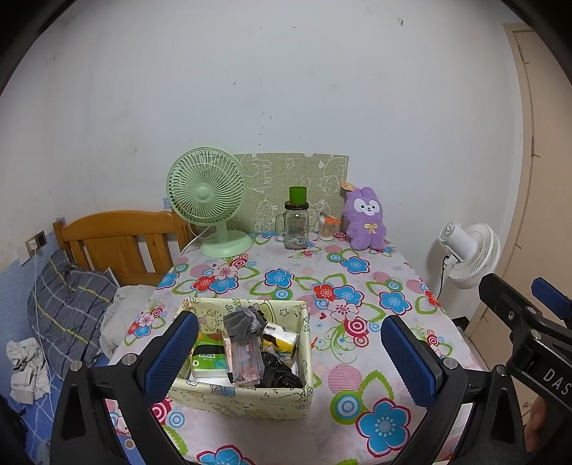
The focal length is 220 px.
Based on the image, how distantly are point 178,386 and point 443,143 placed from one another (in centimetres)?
106.0

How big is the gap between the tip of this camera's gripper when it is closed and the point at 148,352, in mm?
84

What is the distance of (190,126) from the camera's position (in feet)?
2.04

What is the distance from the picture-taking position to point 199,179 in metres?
0.49

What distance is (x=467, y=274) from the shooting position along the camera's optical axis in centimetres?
63.2

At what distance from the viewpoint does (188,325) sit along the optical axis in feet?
0.32

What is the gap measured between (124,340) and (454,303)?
1.55 metres

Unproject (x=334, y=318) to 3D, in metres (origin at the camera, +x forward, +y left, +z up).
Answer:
(0.424, -0.092, -0.137)

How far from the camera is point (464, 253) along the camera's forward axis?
65.9 centimetres

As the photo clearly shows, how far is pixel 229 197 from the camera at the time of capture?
53.7cm

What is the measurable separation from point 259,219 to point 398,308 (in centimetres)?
55.7

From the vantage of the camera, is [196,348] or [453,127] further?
[453,127]

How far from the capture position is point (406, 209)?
78.1 centimetres

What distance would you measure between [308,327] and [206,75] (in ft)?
2.63

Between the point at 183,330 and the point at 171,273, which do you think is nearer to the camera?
the point at 183,330

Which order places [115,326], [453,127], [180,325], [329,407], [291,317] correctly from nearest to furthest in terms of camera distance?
[180,325] < [329,407] < [291,317] < [115,326] < [453,127]

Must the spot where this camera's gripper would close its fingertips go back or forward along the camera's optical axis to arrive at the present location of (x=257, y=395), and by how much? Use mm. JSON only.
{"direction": "forward", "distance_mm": 65}

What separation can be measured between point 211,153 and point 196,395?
495 mm

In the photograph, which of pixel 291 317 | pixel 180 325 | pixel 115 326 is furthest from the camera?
pixel 115 326

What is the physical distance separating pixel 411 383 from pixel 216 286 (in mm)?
508

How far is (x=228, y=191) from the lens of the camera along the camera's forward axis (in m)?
0.52

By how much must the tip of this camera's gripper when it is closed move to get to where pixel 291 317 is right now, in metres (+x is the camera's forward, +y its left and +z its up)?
(0.203, -0.006, -0.070)

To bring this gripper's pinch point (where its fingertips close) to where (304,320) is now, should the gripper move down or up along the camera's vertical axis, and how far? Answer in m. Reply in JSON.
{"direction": "down", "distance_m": 0.062}

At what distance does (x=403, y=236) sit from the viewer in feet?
2.74

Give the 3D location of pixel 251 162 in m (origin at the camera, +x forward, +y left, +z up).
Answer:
(0.697, 0.126, 0.298)

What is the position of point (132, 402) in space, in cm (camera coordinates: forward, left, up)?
(4.2, 4.8, -4.7)

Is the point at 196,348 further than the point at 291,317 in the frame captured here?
No
